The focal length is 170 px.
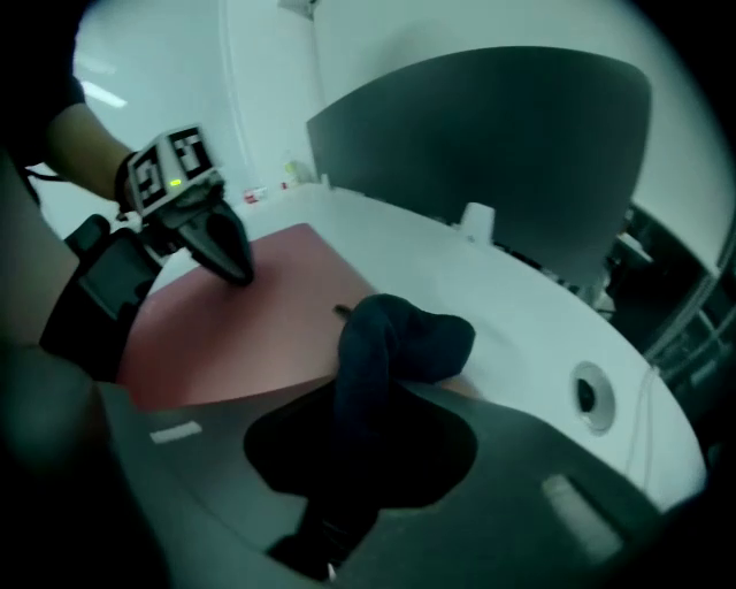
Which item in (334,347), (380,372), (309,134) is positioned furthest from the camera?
(309,134)

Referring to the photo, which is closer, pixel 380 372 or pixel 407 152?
pixel 380 372

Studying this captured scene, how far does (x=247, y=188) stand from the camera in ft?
2.135

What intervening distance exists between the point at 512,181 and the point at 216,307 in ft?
1.254

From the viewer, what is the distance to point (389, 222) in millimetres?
292

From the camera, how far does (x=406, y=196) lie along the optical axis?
0.300 m

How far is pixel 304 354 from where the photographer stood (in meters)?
0.135

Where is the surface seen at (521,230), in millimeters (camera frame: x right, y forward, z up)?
(181, 159, 71)

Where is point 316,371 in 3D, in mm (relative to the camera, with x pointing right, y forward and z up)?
(-39, 125, -62)

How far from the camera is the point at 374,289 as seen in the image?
0.591 ft

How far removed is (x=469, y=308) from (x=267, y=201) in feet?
2.373

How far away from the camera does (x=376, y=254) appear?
0.226 meters

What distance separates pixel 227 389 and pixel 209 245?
15.0cm

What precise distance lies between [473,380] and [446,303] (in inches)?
2.93

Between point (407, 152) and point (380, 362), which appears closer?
point (380, 362)

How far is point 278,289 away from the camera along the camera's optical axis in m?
0.193

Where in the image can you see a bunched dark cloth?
[392,345]

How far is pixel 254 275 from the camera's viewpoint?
0.713 feet
